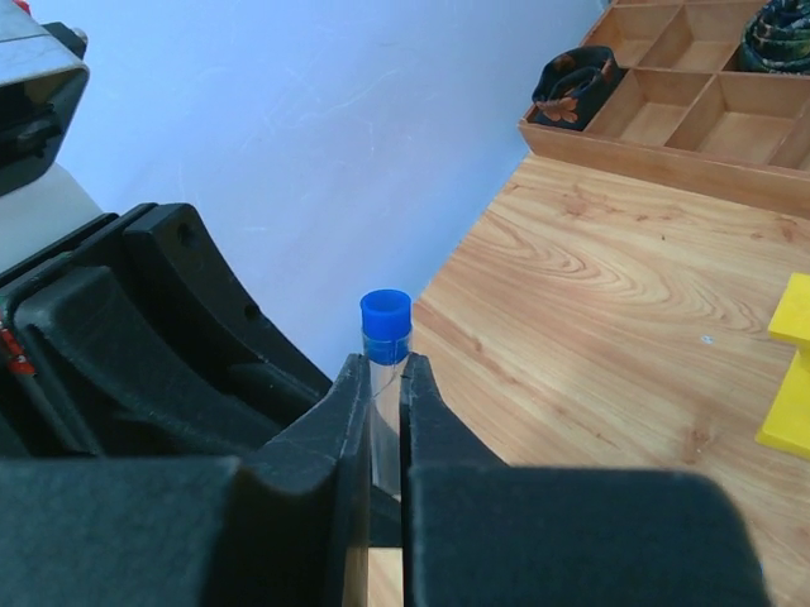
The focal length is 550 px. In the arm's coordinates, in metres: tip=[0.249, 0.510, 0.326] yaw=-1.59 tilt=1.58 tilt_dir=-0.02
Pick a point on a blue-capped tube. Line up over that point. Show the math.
Blue-capped tube: pixel (384, 304)
Spot straight below the gripper: (680, 591)
Error right in the picture ≈ 0.011 m, after correcting for the viewing angle (in raw pixels, the point is left of the landing spot)
Error up in the picture ≈ 0.005 m
Picture right, in the arm's axes = (cos(yaw), sin(yaw)) = (cos(-1.59), sin(-1.59)) = (-0.019, -1.000)
Picture up, in the arm's axes = (-sin(yaw), cos(yaw)) = (1.000, -0.019)
Move = error right · picture right + error up · picture up = 0.011 · (-0.019, -1.000) + 0.005 · (1.000, -0.019) = (0.005, -0.011) m
Target = tip + move = (0.249, 0.510) + (0.005, -0.011) = (0.254, 0.499) m
Length of the move = √(0.005² + (-0.011)²) = 0.012 m
Lined up to begin with (within 0.02 m)? 0.012 < 0.02, so yes
